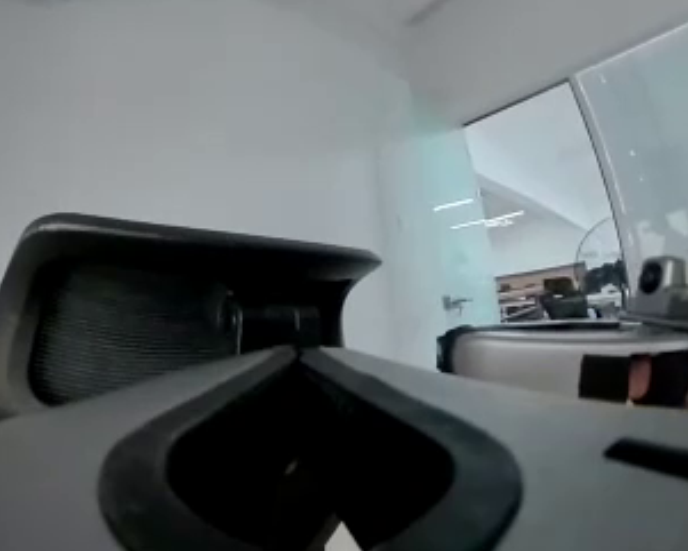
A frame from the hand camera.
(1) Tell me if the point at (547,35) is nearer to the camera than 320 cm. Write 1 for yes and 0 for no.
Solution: 1
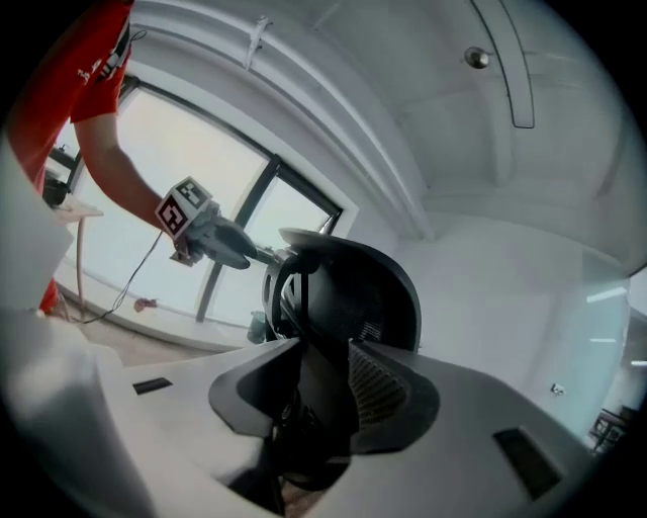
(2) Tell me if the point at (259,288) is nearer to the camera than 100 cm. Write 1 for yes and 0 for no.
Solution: 0
